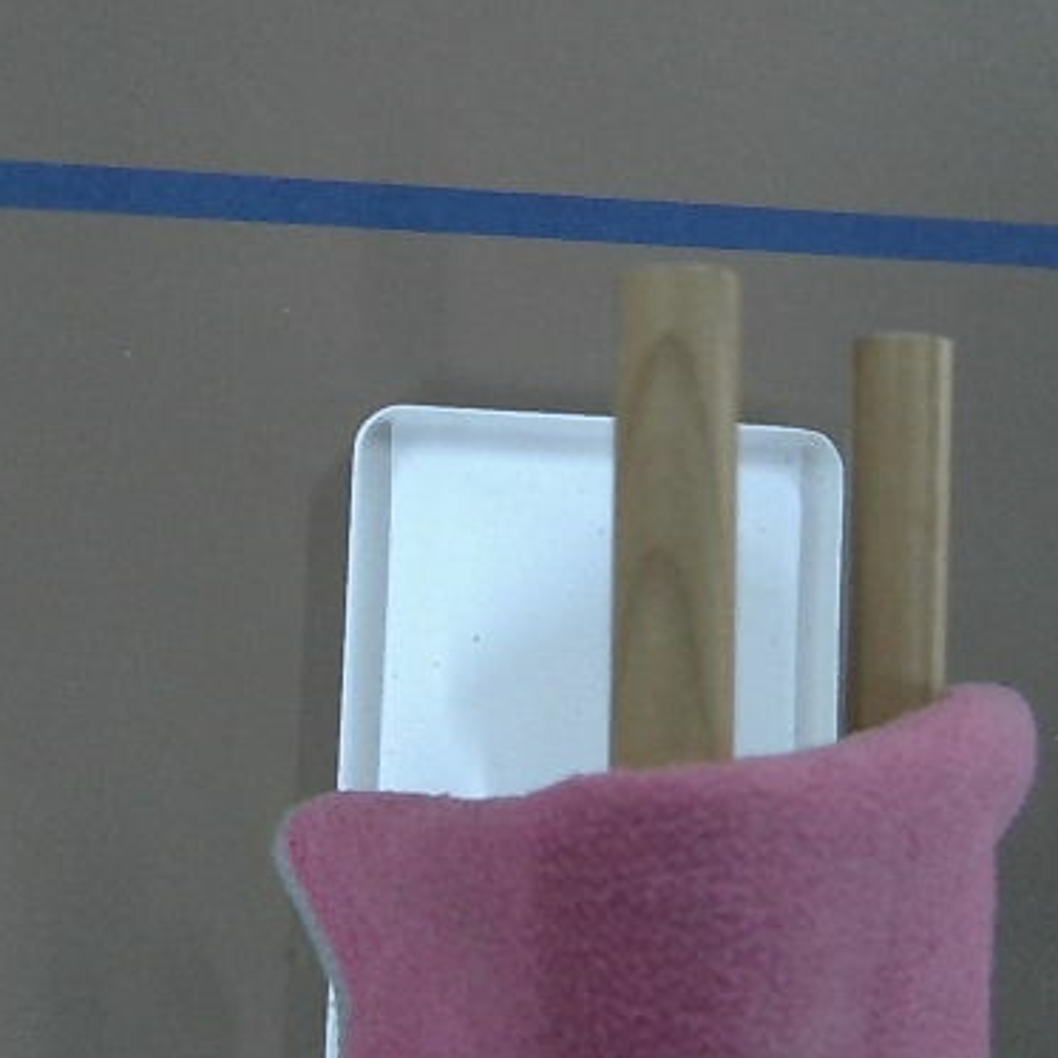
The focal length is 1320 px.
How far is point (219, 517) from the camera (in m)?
0.278
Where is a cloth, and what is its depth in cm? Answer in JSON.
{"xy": [622, 982], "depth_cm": 13.7}
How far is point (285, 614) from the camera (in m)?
0.279
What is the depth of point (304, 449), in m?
0.281
